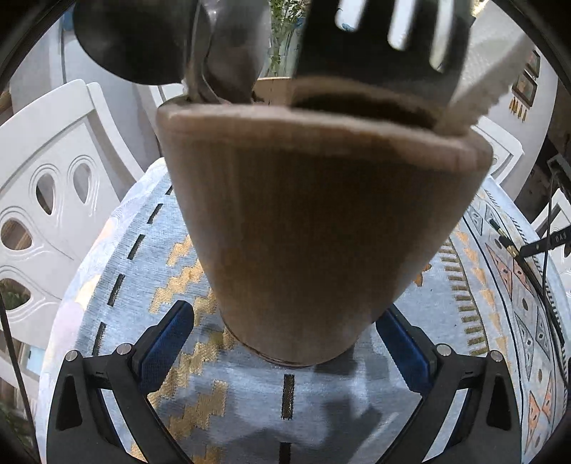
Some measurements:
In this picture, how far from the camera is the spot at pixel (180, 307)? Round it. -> 10 centimetres
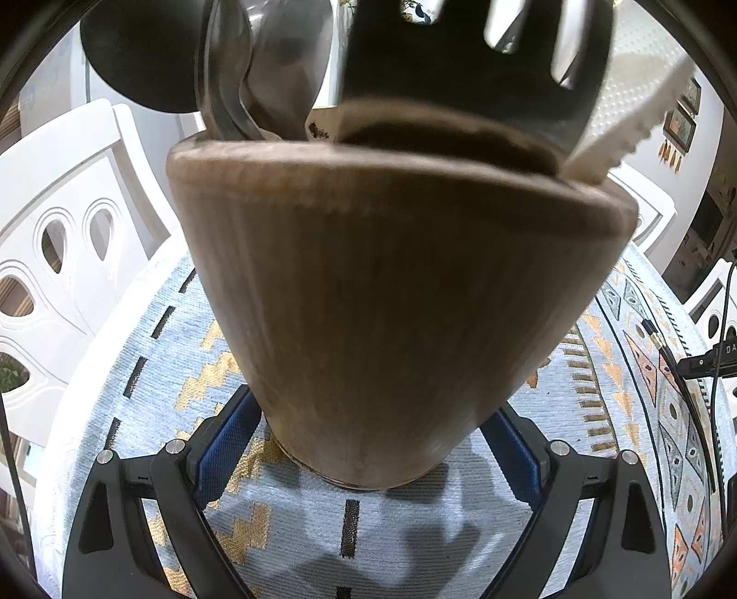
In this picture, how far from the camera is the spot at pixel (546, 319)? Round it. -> 5 centimetres
